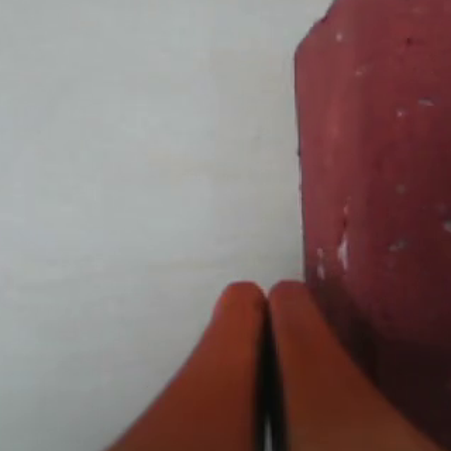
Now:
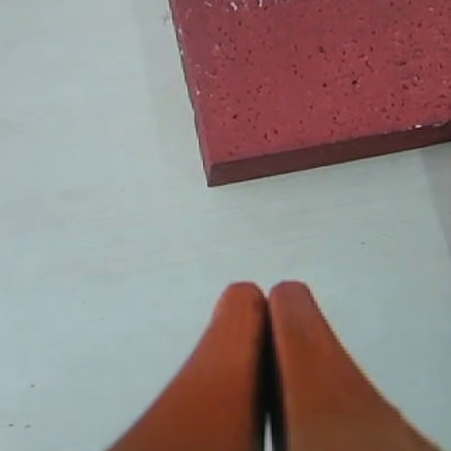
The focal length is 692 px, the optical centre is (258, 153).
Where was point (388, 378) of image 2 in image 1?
out of view
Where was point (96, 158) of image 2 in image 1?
hidden
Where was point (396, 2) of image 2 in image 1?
out of view
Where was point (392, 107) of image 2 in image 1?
out of view
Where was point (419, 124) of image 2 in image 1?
out of view
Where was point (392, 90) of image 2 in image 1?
out of view
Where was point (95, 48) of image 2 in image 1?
[247, 140]
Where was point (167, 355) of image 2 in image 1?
out of view
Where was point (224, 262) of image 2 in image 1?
out of view
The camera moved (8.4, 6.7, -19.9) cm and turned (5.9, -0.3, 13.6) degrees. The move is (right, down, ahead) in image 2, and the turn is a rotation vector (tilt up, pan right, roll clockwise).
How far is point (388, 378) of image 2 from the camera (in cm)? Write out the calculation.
Match in image 1: out of view, so can't triangulate
Depth by eye: about 32.6 cm
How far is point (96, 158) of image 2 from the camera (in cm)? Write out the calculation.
Match in image 1: hidden, so can't triangulate
Depth by eye: about 34.1 cm
